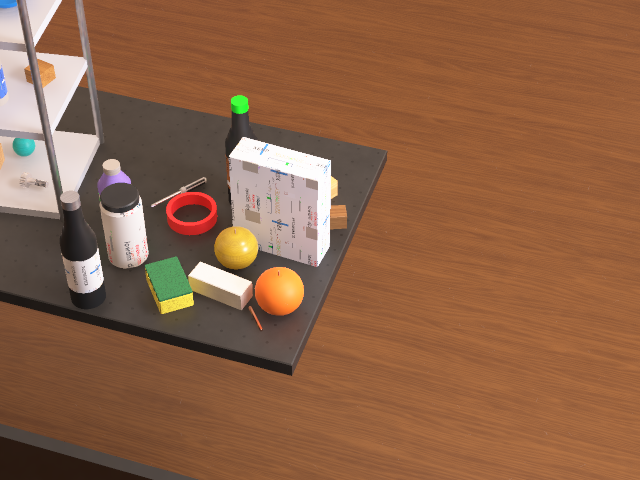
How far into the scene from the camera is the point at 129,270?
82.60 inches

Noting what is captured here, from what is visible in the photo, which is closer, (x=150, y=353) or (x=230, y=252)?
(x=230, y=252)

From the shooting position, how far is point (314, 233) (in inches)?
80.73

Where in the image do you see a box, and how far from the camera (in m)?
(282,199), 2.026 m

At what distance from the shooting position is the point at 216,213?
2.18 m

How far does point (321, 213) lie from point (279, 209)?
0.07 metres

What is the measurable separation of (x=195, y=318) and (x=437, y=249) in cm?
143.7

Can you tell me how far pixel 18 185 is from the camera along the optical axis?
7.334ft

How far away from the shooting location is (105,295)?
2.05 m

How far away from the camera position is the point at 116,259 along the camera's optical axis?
2082 millimetres

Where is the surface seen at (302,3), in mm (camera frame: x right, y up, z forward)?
(-62, 844, 4243)

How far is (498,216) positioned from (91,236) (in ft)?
5.72

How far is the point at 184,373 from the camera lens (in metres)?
3.02

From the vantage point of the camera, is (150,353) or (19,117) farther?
(150,353)

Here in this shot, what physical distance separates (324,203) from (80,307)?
1.485 feet

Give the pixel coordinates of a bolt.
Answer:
[29, 180]

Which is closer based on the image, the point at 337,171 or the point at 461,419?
the point at 337,171

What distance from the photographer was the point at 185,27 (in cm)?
413.1

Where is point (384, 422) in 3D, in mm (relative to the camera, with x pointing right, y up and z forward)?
(158, -446, 2908)
